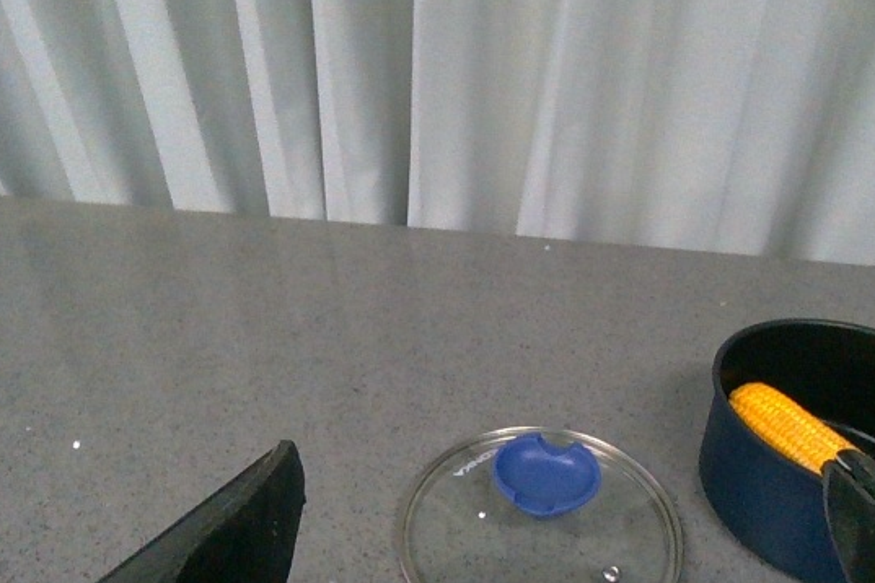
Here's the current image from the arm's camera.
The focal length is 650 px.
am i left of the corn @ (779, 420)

Yes.

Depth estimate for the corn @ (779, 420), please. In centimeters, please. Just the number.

39.8

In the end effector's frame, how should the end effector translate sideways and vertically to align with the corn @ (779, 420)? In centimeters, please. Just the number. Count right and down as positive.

[16.5, 17.7]

